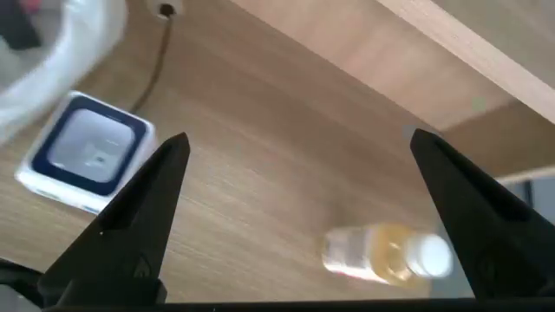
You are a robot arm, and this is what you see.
(1) What's the z-distance of the spot at pixel x=37, y=268 from the camera?
Solution: 11.4 in.
(2) Please report the distance between the lens and the spot at pixel x=186, y=298.
Solution: 12.8 in.
(3) What's the z-distance of the spot at pixel x=25, y=36 from the camera?
Solution: 12.6 in.
(4) depth from camera for the spot at pixel x=68, y=99
Solution: 12.7 in.
(5) checking depth order, the spot at pixel x=145, y=149 or the spot at pixel x=424, y=204 nearer the camera?
Solution: The spot at pixel x=145, y=149.
